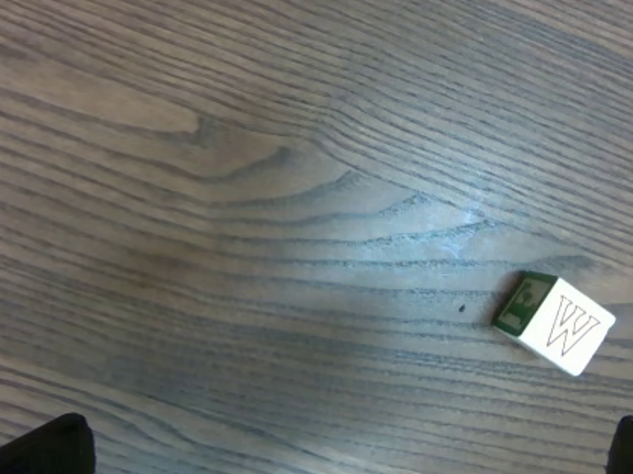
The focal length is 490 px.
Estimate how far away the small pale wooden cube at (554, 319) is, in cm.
20.1
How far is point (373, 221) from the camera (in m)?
0.217
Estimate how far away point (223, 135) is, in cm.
20.8
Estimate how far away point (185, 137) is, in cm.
20.7
